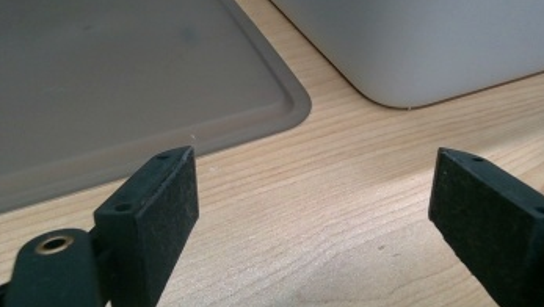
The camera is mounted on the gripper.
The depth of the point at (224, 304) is 12cm.
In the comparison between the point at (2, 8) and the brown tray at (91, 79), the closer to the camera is the brown tray at (91, 79).
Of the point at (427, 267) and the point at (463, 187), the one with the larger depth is the point at (427, 267).
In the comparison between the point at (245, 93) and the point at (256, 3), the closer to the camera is the point at (245, 93).
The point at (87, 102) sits 21cm from the camera.
